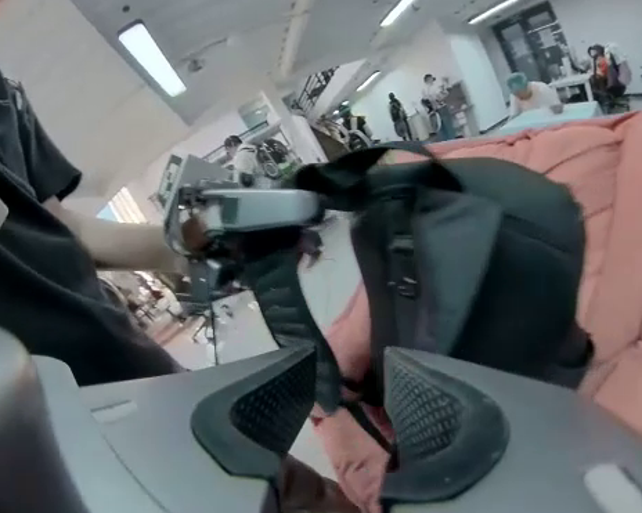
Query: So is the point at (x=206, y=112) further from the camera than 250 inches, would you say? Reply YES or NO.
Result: NO
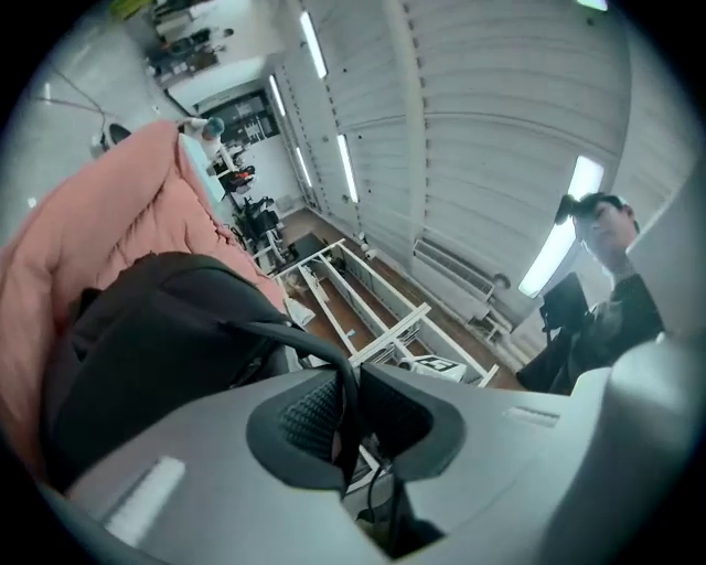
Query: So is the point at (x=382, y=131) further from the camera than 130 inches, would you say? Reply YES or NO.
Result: NO
